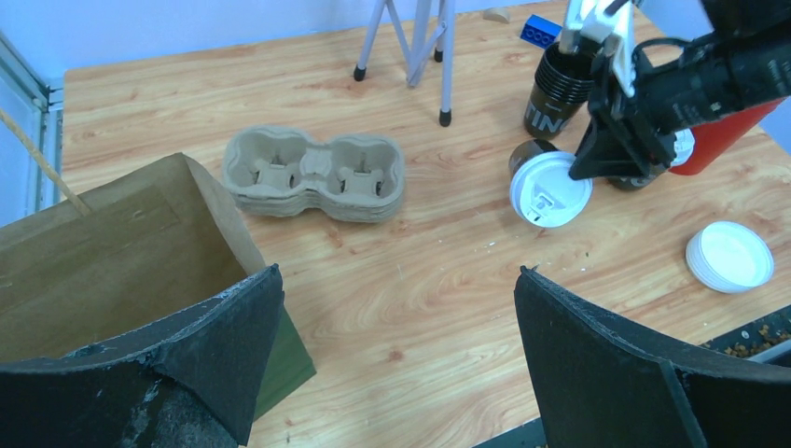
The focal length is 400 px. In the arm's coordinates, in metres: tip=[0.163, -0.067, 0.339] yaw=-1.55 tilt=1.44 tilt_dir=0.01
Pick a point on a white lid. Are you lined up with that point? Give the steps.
White lid: at (550, 198)
Where the gripper would land, going straight down: (377, 404)
Offset right in the picture ≈ 0.182 m
Offset up in the picture ≈ 0.200 m
Picture right, in the arm's axes = (cos(yaw), sin(yaw)) = (cos(-1.55), sin(-1.55)) = (0.021, -1.000)
Picture up, in the arm's axes = (-sin(yaw), cos(yaw)) = (1.000, 0.021)
Move = offset right · picture right + offset up · picture up = 0.182 · (0.021, -1.000) + 0.200 · (1.000, 0.021) = (0.204, -0.178) m
Target = tip + move = (0.163, -0.067) + (0.204, -0.178) = (0.367, -0.245) m
Distance to move = √(0.204² + (-0.178)²) = 0.271 m
Lined up (within 0.02 m)? 0.271 ≥ 0.02, so no
